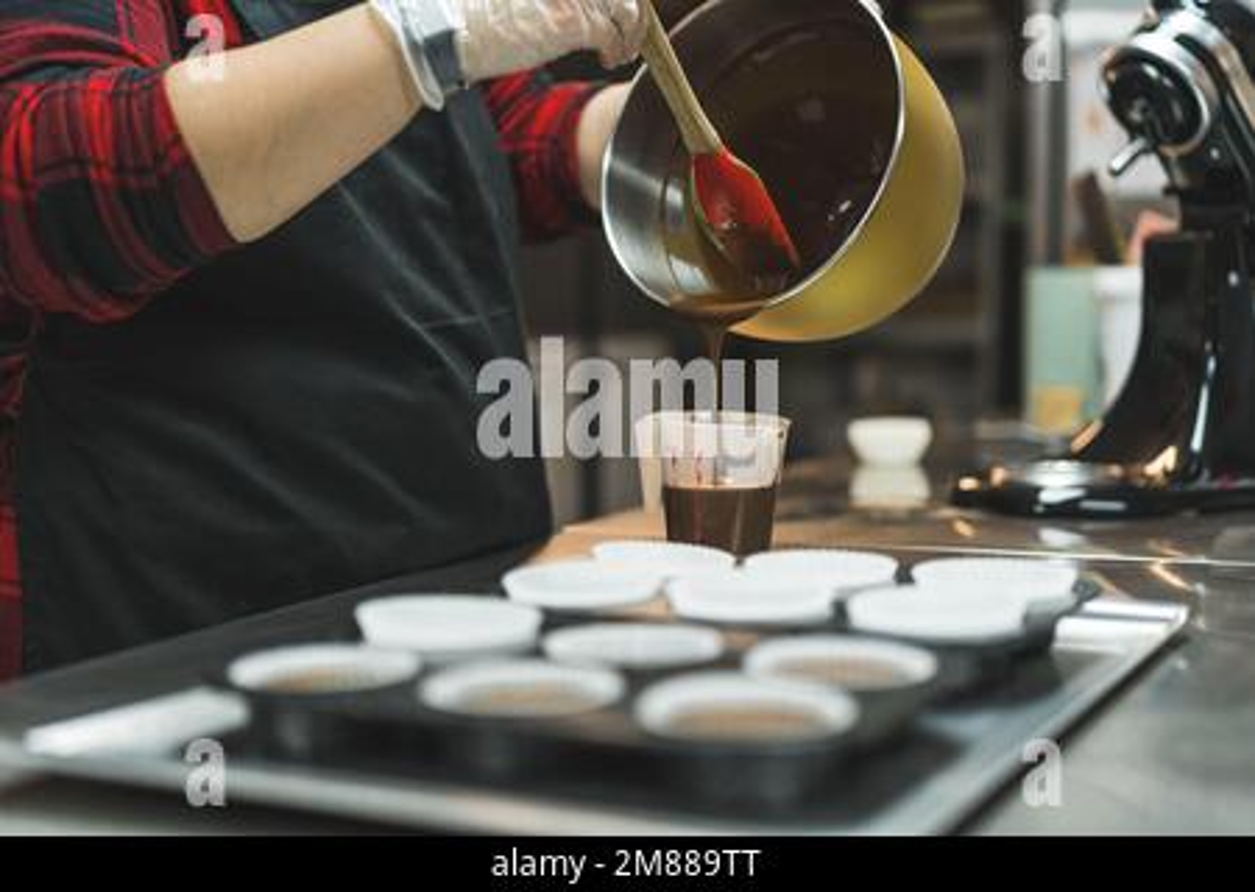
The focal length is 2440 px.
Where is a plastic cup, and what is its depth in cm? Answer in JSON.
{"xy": [720, 478], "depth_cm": 116.6}
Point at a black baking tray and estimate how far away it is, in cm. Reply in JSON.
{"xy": [617, 734], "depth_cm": 79.9}
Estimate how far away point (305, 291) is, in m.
1.25
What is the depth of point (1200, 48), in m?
1.34
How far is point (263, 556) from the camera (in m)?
1.22
